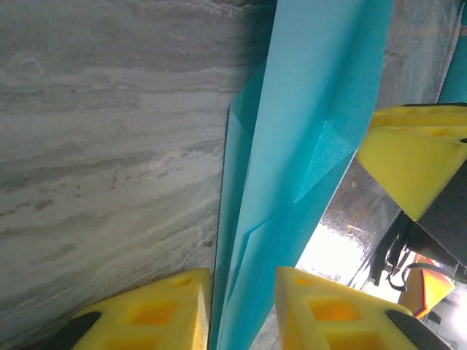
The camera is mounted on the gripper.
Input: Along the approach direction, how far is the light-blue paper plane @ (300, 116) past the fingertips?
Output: In the pointing direction, the distance still to close between the jaws and the light-blue paper plane @ (300, 116) is 3.8 cm.
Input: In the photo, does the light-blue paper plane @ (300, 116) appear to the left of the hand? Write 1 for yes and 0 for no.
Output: 0
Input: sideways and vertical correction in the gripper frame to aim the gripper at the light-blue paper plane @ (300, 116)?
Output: To center the light-blue paper plane @ (300, 116) on the tool axis, the gripper moves 2.2 cm to the right and 4.5 cm up.
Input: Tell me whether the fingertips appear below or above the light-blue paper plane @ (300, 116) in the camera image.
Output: In the camera image, the fingertips are below the light-blue paper plane @ (300, 116).
